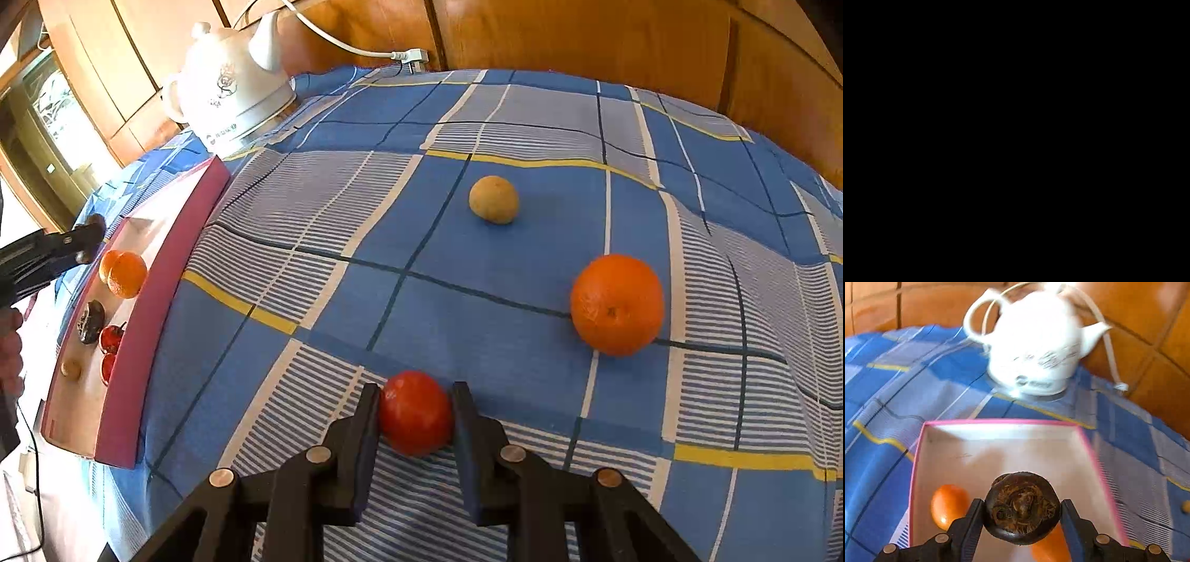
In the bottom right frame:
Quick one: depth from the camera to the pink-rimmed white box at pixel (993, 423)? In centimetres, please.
20.3
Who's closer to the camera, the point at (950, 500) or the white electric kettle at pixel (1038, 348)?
point at (950, 500)
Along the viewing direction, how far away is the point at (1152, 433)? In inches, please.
13.2
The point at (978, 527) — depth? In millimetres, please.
87
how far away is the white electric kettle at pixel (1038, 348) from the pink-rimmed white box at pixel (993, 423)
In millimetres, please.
122
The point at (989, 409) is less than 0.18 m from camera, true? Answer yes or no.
No
